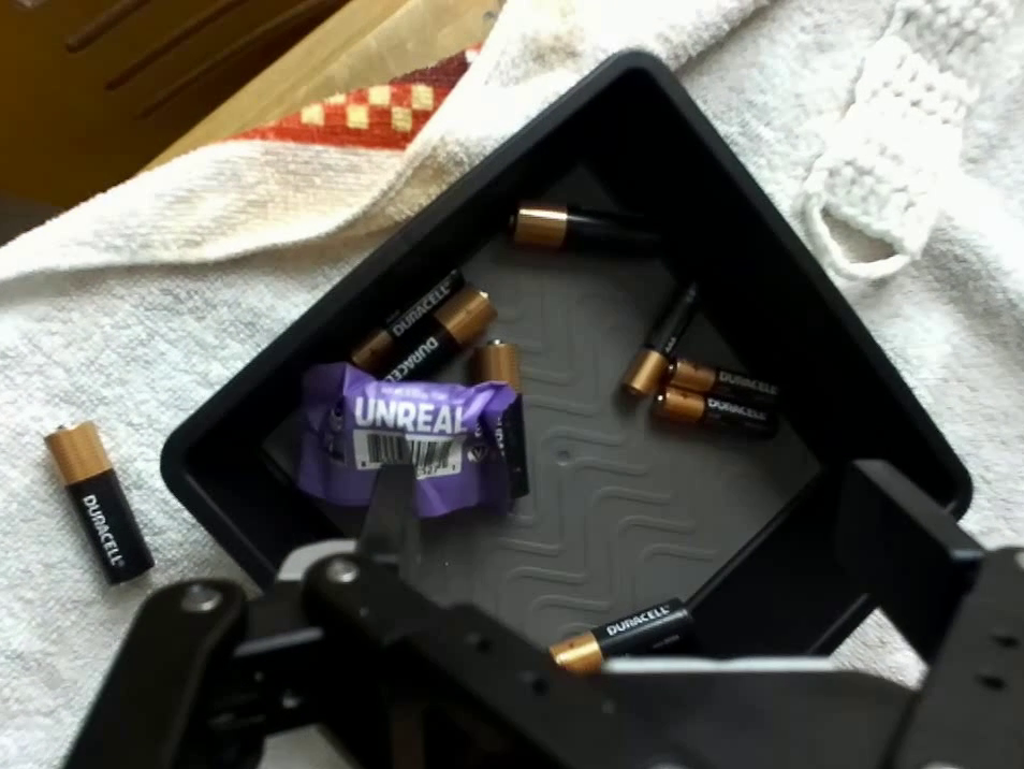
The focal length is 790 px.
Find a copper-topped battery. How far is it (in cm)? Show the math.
Pixel: (645, 372)
Endpoints: (634, 394), (696, 285)
Span in pixels = √((696 − 634)² + (394 − 285)²) = 125 px
Physical span ≈ 4.2 cm
Distance from the camera = focal length × physical span ÷ span in pixels = 790 × 4.2 ÷ 125 = 26.5 cm
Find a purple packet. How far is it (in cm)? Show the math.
Pixel: (378, 422)
Endpoints: (303, 430), (500, 454)
Span in pixels = √((500 − 303)² + (454 − 430)²) = 198 px
Physical span ≈ 5.8 cm
Distance from the camera = focal length × physical span ÷ span in pixels = 790 × 5.8 ÷ 198 = 23.1 cm
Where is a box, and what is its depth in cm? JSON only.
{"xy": [669, 511], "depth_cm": 26.8}
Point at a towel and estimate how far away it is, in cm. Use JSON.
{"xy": [907, 119], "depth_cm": 26.8}
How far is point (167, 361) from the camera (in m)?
0.240
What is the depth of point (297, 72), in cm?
24.8
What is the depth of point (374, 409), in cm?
21.5
